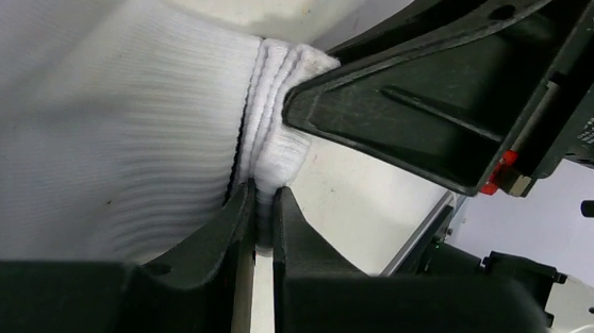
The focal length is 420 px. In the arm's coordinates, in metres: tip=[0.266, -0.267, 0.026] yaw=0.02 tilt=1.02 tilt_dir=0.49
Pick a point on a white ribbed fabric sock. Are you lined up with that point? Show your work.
White ribbed fabric sock: at (95, 99)
Where the gripper would land if lowered vertically: (239, 181)
Gap right in the image: about -0.047 m
Gap up in the image: about 0.047 m
Image right, in the arm's axes = (cos(yaw), sin(yaw)) = (cos(0.02), sin(0.02)) = (1.000, 0.020)
Image up, in the arm's axes = (-sin(yaw), cos(yaw)) = (-0.020, 1.000)
Move = gap right * image right + gap up * image up = -0.047 * (1.000, 0.020) + 0.047 * (-0.020, 1.000) = (-0.048, 0.046) m
New position = tip + move = (0.266, -0.267) + (-0.048, 0.046) = (0.218, -0.221) m
Distance to move = sqrt((-0.048)^2 + 0.046^2) = 0.066 m
Lined up (within 0.02 m)? 0.066 >= 0.02, so no
